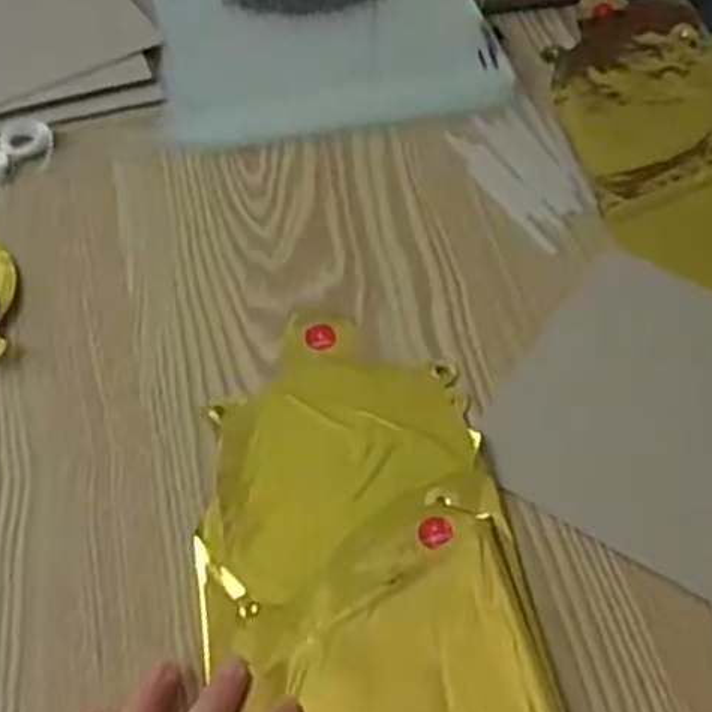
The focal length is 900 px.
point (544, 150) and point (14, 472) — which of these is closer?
point (14, 472)

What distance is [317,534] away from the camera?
405 mm

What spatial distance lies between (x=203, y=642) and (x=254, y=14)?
1.386 feet

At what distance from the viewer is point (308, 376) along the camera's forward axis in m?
0.455

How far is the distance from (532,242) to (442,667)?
0.244m

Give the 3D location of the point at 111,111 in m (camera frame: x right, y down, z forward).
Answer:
(-0.144, -0.146, 0.572)

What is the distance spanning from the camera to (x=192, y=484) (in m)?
0.422

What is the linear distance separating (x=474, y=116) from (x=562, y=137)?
0.056 m

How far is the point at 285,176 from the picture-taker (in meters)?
0.538

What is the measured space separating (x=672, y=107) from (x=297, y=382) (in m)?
0.309

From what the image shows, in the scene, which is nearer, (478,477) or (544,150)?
(478,477)

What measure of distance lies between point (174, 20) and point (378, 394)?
317mm

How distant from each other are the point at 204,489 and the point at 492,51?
0.344 meters

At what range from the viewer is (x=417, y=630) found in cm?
37.3

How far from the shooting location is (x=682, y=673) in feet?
1.178

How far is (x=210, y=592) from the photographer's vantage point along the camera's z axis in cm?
38.8

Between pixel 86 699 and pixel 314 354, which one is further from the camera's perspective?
pixel 314 354

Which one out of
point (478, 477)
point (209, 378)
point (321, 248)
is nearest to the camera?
point (478, 477)

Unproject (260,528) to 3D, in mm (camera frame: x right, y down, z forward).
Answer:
(-42, 78, 407)

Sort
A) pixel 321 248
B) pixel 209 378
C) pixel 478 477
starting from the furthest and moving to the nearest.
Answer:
1. pixel 321 248
2. pixel 209 378
3. pixel 478 477

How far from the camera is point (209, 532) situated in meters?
0.406

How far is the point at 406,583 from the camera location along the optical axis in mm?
386

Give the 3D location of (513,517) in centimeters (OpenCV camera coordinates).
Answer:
(7.2, 7.4, 40.1)
